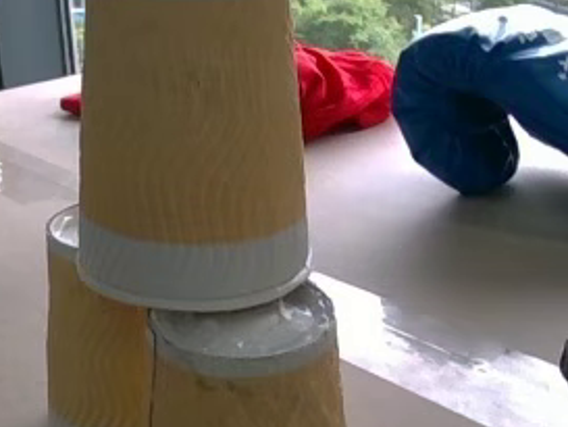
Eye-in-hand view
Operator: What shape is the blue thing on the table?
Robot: It bends over in a thick, rounded arch, with one end resting on the table.
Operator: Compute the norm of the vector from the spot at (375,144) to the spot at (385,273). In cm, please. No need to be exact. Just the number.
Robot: 22
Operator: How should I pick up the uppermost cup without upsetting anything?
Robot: Hold it gently around its sides and lift it straight up, so you don't crush it or knock what it rests on.
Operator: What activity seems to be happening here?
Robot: It looks like upside-down cups are being stacked into a small tower.
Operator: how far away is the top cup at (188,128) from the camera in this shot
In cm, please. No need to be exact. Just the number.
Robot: 19
